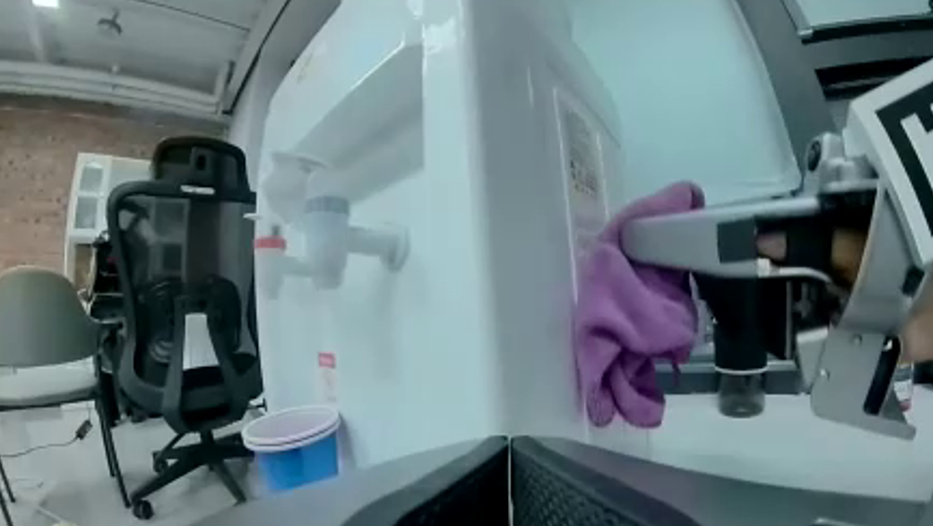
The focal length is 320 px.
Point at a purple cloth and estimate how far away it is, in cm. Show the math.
Position in the image: (636, 311)
Edge pixels: (578, 300), (694, 308)
Apparent size = sqrt((694 - 578)^2 + (308 - 300)^2) = 116 px
True size: about 6.4 cm
Depth = focal length * true size / apparent size = 320 * 6.4 / 116 = 17.7 cm
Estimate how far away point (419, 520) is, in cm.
6.1
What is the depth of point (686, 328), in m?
0.157
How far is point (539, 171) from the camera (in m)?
0.157
